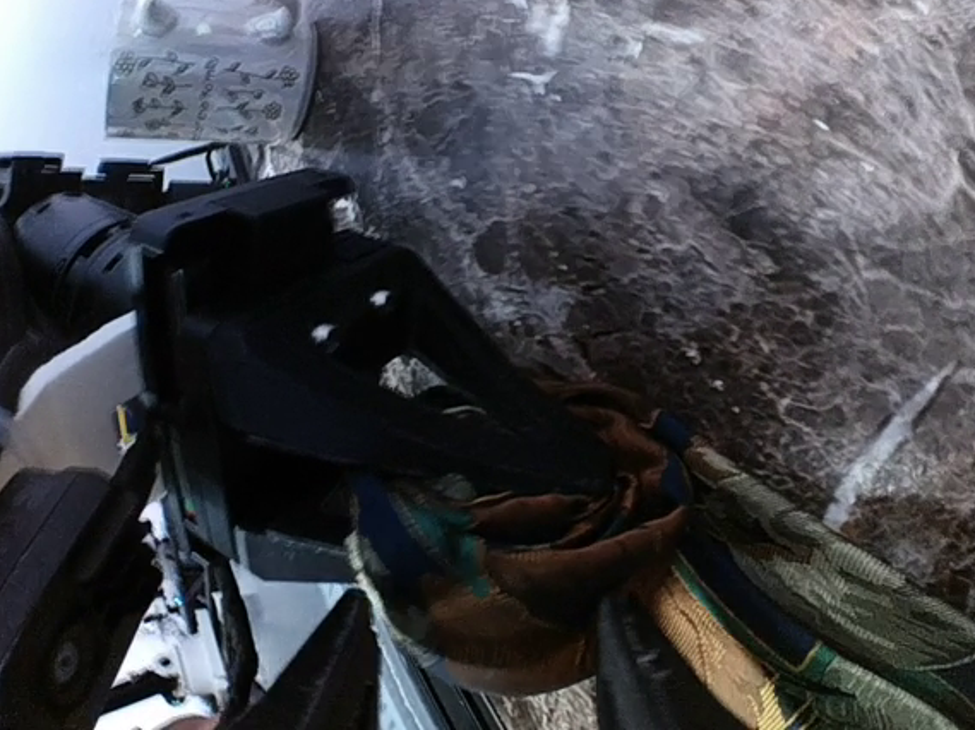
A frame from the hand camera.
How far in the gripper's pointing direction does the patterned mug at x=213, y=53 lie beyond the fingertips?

The approach-axis offset between the TCP and the patterned mug at x=213, y=53 is 24.1cm.

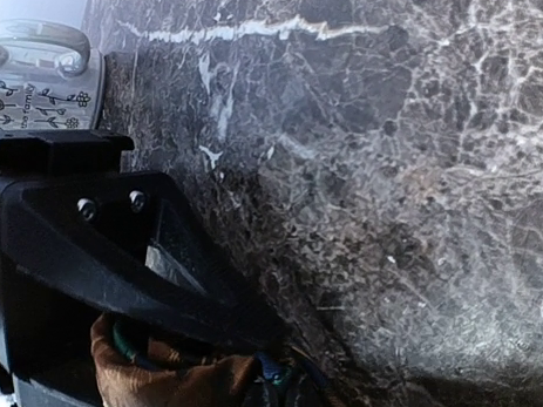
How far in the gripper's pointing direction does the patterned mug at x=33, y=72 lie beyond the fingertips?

The approach-axis offset between the TCP and the patterned mug at x=33, y=72 is 20.8cm.

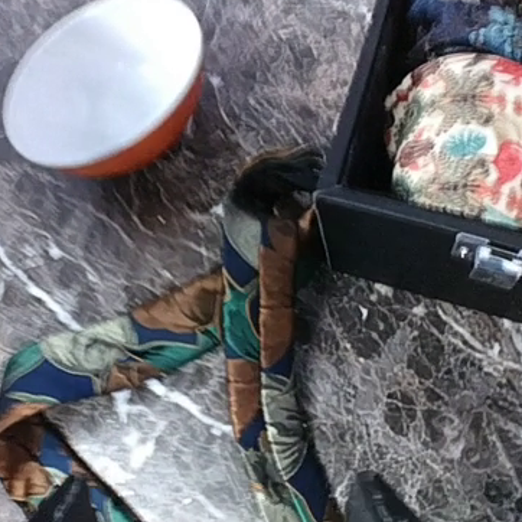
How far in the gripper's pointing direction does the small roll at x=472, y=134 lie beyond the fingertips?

The approach-axis offset between the TCP and the small roll at x=472, y=134 is 9.3cm.

